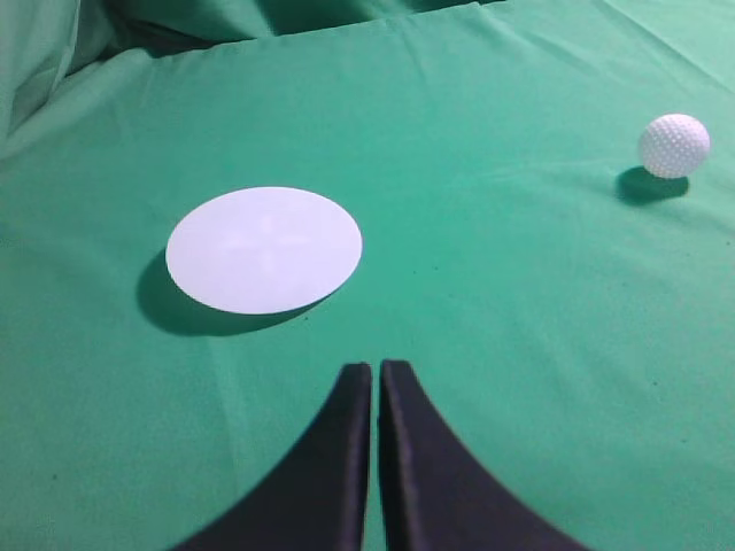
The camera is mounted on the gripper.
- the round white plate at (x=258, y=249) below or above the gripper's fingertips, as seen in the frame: above
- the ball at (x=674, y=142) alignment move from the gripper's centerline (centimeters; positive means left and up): -17.7, 1.5
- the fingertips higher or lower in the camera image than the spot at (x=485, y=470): higher
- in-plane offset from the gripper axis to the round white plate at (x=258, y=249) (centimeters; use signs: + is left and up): 7.0, -4.7
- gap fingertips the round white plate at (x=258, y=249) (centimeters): 23.8
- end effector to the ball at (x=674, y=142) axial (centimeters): 23.7
